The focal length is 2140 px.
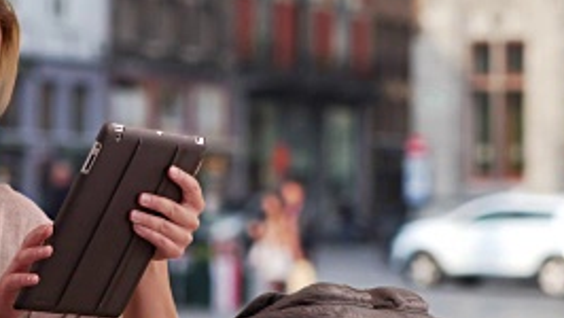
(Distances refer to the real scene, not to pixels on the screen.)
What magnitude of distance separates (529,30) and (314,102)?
1520 cm

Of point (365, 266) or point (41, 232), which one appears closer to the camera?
point (41, 232)

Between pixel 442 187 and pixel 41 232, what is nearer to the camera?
pixel 41 232

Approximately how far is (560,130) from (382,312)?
30825mm

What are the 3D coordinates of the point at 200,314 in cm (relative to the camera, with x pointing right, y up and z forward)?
(-68, -130, 1779)

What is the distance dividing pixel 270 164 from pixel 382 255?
9.05m

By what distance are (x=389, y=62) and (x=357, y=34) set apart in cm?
143

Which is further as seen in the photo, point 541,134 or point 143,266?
point 541,134

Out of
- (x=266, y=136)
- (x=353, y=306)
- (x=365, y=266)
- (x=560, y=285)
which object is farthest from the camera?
(x=266, y=136)

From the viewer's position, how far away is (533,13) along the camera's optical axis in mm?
33157

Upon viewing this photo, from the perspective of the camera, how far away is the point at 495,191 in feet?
109

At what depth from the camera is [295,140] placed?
155ft

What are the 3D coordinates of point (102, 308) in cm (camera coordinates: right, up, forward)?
(-21, -18, 253)

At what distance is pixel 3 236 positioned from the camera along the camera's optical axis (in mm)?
2973

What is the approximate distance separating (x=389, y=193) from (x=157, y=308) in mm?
48251

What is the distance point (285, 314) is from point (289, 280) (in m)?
15.7

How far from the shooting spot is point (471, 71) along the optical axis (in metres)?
33.6

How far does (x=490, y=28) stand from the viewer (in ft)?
110

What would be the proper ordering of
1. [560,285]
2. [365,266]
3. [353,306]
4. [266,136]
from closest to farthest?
1. [353,306]
2. [560,285]
3. [365,266]
4. [266,136]

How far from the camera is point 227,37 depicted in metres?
44.2

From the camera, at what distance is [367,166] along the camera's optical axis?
50.0 m

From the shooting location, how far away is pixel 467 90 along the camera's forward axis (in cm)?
3358

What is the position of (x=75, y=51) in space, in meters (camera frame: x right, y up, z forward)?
(-3.72, 1.93, 38.36)
